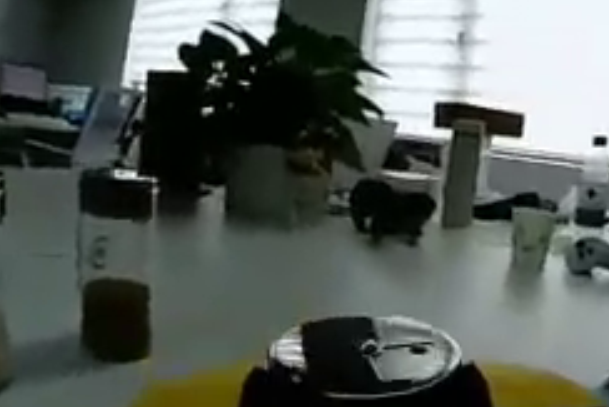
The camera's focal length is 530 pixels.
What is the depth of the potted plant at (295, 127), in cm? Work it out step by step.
Real span ≈ 33.4 cm
Opposite edges: (272, 32), (317, 214)
Span in the image = √((317 − 272)² + (214 − 32)²) = 187 px
Depth = focal length × real span ÷ span in the image = 530 × 33.4 ÷ 187 = 94.7 cm
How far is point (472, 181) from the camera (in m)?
1.069
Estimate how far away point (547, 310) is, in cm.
52.9
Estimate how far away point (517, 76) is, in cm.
232.3
